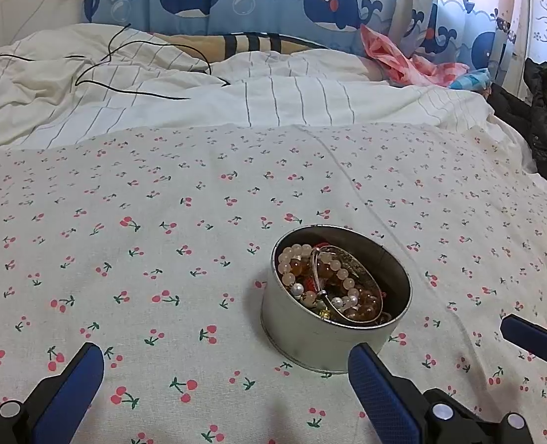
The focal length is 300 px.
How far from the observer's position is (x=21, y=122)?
0.436 m

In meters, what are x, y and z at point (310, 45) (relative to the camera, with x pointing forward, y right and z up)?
(0.921, 0.149, 0.608)

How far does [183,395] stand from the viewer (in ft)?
0.478

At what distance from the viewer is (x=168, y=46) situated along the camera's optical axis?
731mm

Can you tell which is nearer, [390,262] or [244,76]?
[390,262]

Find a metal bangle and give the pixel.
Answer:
[329, 279]

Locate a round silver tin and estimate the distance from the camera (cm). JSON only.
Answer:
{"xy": [325, 339], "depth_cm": 16.2}

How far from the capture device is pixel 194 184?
12.66 inches

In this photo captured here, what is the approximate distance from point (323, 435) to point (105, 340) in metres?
0.148

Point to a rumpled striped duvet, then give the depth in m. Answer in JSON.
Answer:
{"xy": [176, 87], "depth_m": 0.611}

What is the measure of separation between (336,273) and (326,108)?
1.526 feet

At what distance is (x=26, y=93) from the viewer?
0.464m

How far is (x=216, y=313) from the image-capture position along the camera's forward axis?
198mm

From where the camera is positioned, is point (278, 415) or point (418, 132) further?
point (418, 132)

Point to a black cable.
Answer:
(124, 91)

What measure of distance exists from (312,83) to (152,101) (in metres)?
0.331

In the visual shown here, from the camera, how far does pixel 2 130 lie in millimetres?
395

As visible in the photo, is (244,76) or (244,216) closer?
(244,216)

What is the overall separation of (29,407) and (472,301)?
30.6 centimetres

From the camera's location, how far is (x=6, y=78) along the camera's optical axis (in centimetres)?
41.4

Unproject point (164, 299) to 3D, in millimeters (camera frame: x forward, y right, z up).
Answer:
(198, -75, -53)
